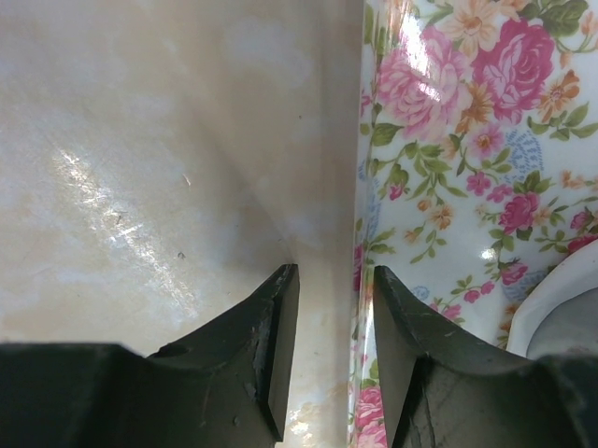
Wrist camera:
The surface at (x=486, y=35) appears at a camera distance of 12 centimeters.
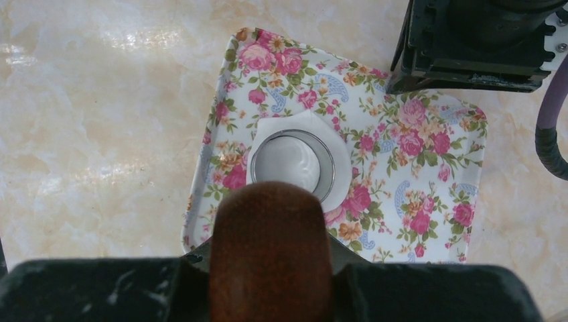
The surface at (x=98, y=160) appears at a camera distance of 24 centimeters.
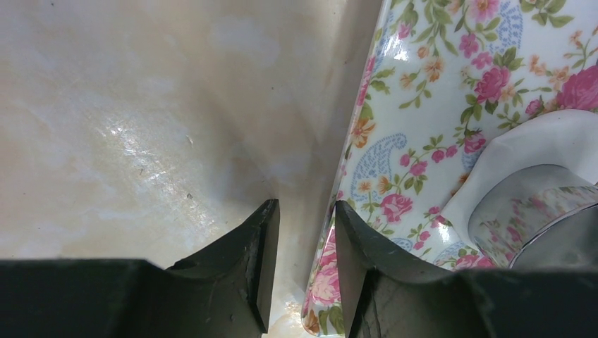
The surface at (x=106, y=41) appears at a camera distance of 10 centimeters.
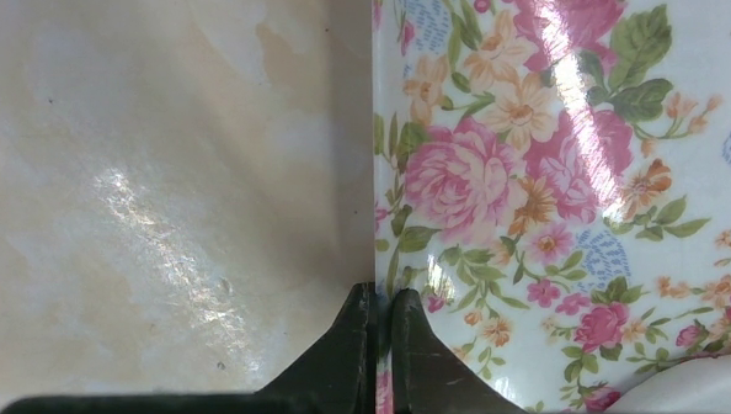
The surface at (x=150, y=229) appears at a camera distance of 14 centimeters.
